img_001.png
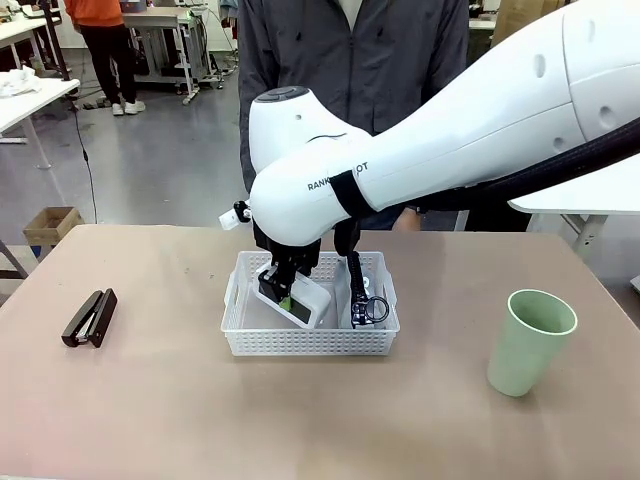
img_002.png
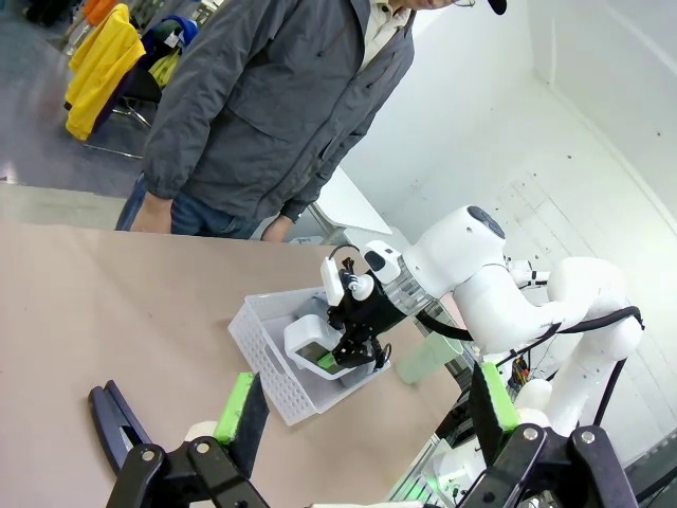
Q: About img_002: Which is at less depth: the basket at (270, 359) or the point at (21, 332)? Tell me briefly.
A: That would be the point at (21, 332).
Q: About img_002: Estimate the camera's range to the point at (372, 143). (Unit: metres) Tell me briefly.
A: I'd say 3.14 m.
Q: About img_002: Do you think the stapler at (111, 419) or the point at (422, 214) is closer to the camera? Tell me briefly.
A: Pretty sure it's the stapler at (111, 419).
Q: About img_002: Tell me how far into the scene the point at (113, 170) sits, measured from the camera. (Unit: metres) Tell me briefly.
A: About 2.23 m.
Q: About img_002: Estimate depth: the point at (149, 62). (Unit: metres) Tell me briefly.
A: Close to 2.50 m.
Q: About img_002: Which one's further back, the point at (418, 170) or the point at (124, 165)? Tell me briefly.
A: It would be the point at (418, 170).
